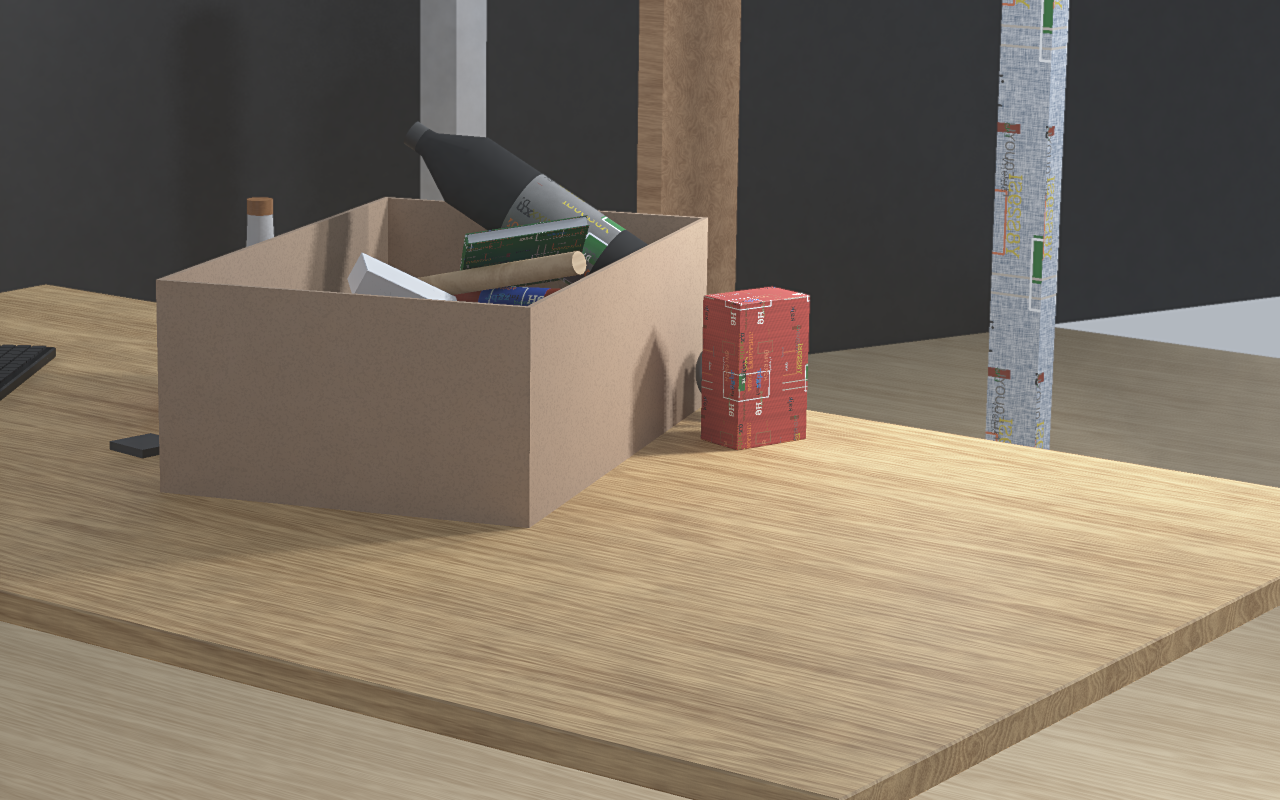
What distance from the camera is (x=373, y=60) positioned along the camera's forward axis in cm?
680.8

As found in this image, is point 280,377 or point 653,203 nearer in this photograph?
point 280,377

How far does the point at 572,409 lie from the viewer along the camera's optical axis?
3.087 meters

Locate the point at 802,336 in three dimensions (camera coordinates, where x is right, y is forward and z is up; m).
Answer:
(0.179, 3.349, 0.070)

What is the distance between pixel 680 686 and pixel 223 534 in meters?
0.635

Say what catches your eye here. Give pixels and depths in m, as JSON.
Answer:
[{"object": "box", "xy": [754, 367], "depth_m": 3.315}, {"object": "tile", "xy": [137, 445], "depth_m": 3.266}]

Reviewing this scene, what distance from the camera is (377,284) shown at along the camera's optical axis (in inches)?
125.19

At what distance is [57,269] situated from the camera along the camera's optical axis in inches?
255.29

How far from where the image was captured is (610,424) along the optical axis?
3.211 meters

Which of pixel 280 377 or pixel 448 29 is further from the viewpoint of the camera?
pixel 448 29

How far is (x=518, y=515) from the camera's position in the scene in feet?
9.808

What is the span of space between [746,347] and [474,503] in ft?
1.443

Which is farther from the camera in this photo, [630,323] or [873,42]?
[873,42]

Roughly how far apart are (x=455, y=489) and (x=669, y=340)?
18.47 inches

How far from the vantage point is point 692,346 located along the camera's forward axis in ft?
11.420

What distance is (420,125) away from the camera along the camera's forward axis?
11.380 feet

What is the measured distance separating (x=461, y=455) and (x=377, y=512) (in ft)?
0.365

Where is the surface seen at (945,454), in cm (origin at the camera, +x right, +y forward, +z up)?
(33.3, 331.8, -5.9)
